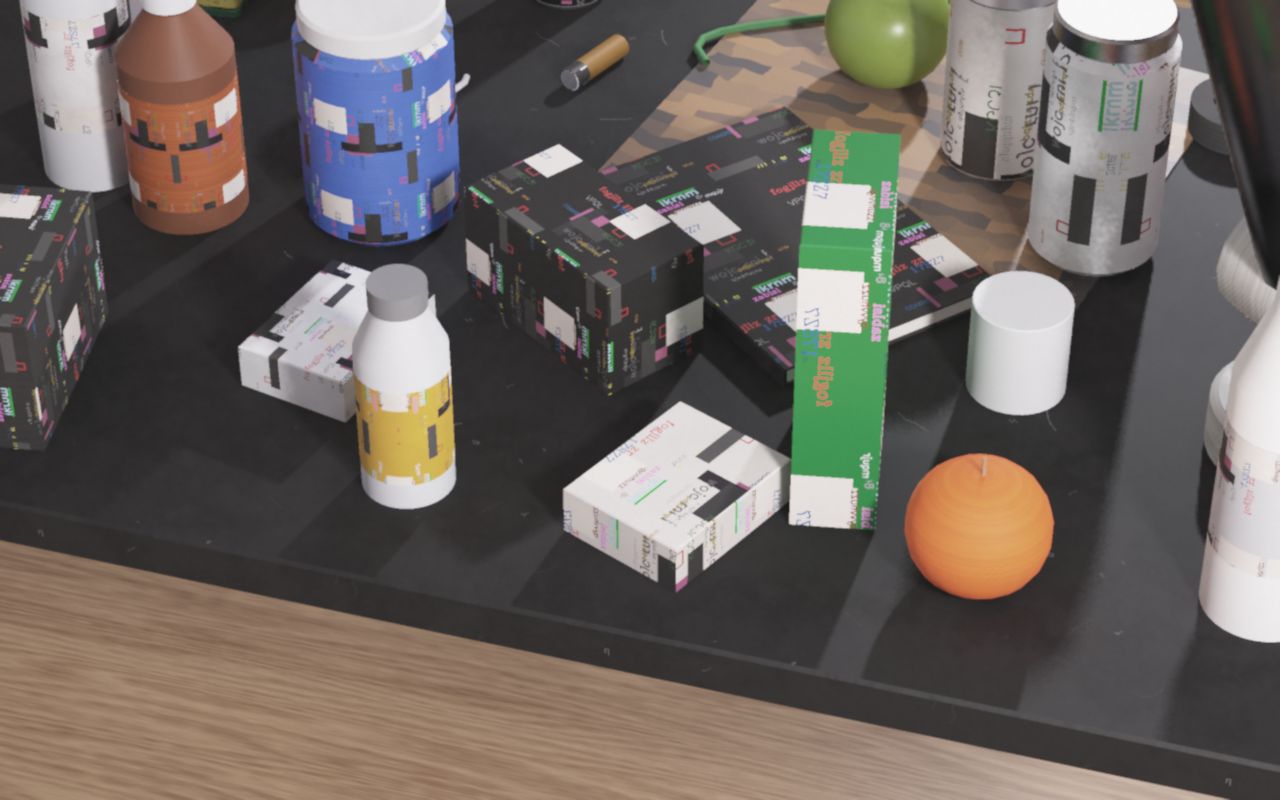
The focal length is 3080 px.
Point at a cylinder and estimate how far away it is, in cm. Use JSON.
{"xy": [1019, 342], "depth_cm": 157.9}
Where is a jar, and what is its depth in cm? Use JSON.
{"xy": [377, 117], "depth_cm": 166.7}
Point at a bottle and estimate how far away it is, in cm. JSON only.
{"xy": [403, 392], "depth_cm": 150.5}
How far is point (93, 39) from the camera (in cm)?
171.0
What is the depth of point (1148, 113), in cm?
163.2
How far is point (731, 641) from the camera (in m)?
1.474
